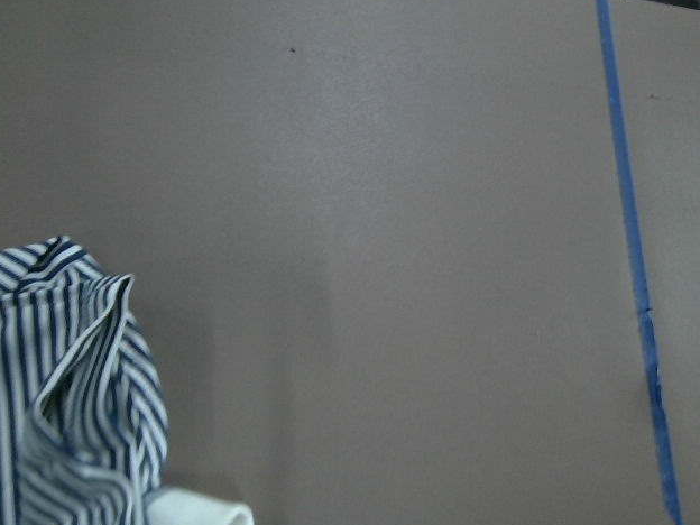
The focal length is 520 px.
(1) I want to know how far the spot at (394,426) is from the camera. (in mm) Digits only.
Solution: 264
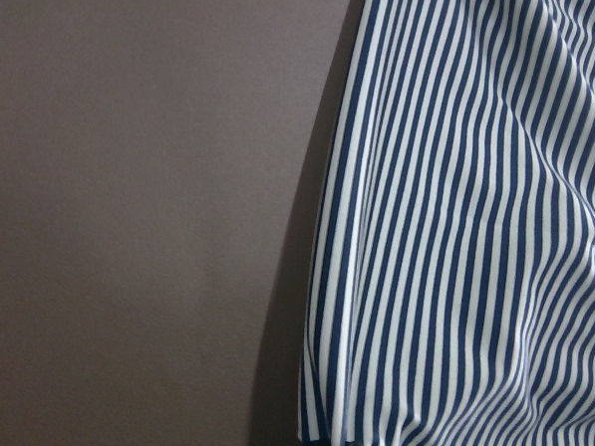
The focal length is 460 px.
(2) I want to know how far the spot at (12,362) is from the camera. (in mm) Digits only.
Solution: 137
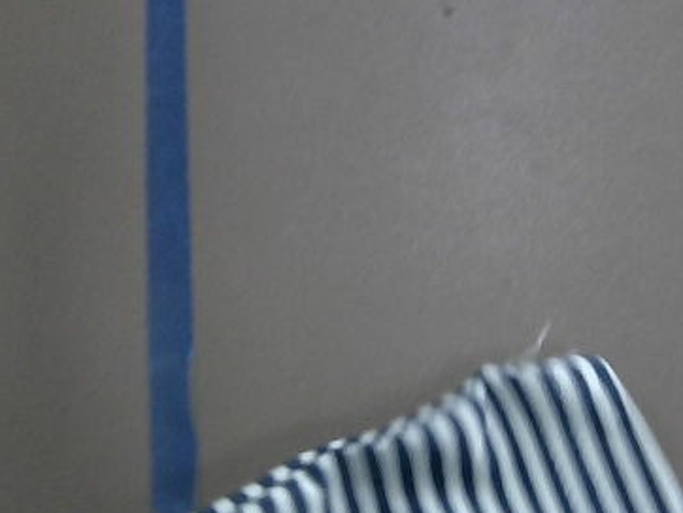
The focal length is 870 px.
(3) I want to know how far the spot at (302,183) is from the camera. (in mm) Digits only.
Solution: 216
